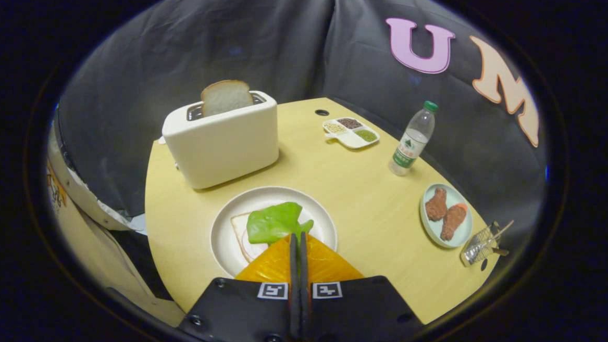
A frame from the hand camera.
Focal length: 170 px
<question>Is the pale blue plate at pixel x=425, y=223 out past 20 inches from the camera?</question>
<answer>No</answer>
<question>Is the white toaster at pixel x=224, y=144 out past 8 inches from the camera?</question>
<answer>Yes</answer>
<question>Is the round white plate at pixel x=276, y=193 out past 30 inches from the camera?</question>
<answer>No</answer>
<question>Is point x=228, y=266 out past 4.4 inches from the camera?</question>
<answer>Yes</answer>
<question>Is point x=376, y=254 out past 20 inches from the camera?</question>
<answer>No</answer>
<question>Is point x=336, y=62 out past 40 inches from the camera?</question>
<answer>No</answer>
